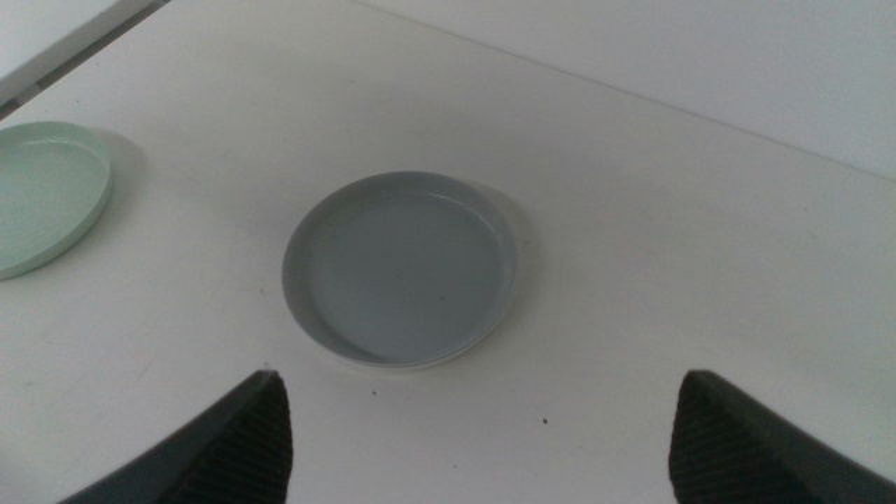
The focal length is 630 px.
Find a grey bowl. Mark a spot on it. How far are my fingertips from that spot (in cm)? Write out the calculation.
Where the fingertips would meet: at (483, 419), depth ≈ 11.9 cm
Grey bowl: at (402, 265), depth ≈ 51.1 cm
Ahead = object depth − fingertip depth = 51.1 − 11.9 = 39.2 cm
Right of the fingertips ≈ -4.4 cm
Down from the fingertips ≈ -2.0 cm
Total distance = √(ahead² + right² + down²) = √(39.2² + (-4.4)² + (-2.0)²) = 39.5 cm
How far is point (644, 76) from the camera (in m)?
0.592
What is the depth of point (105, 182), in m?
0.575
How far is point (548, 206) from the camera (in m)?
0.544
